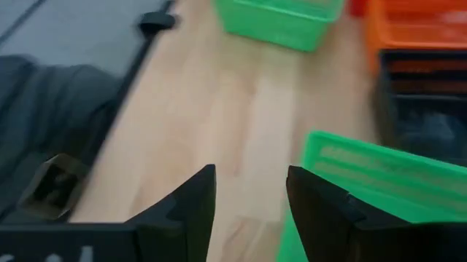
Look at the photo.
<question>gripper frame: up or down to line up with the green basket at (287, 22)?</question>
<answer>Up.</answer>
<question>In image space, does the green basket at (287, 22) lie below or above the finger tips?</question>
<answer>Above.</answer>
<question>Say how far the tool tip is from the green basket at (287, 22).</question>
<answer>About 21.4 centimeters.</answer>
